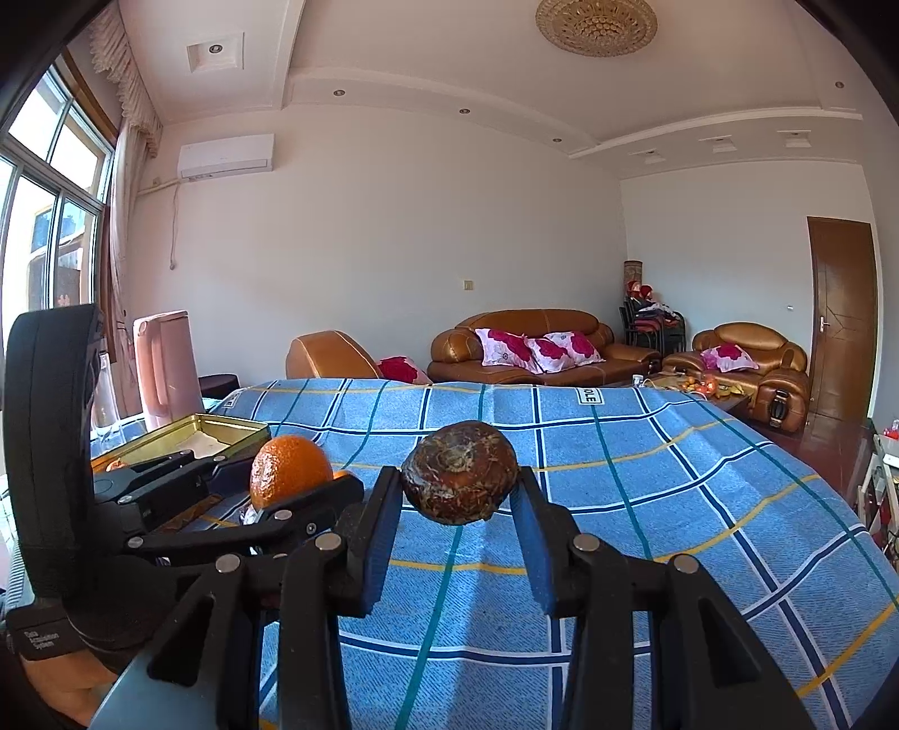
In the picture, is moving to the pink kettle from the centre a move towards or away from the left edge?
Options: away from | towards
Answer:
towards
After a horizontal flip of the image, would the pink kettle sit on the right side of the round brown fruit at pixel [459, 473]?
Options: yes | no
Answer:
yes
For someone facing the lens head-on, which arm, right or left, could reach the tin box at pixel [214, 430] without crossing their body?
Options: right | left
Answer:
right
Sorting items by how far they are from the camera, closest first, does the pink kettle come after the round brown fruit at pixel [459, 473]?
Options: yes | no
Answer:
yes
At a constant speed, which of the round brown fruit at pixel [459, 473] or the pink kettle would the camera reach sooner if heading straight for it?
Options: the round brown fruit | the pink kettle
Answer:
the round brown fruit
